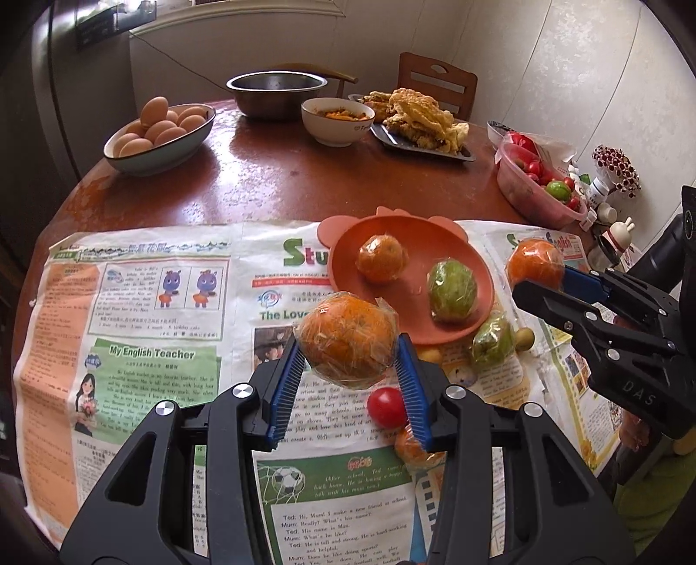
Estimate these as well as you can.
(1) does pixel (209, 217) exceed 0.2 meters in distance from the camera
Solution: yep
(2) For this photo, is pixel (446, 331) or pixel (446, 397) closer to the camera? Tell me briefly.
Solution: Pixel (446, 397) is closest.
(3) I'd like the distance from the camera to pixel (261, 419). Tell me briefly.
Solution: Looks like 0.069 meters.
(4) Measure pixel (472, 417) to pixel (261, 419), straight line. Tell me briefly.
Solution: Close to 0.062 meters.
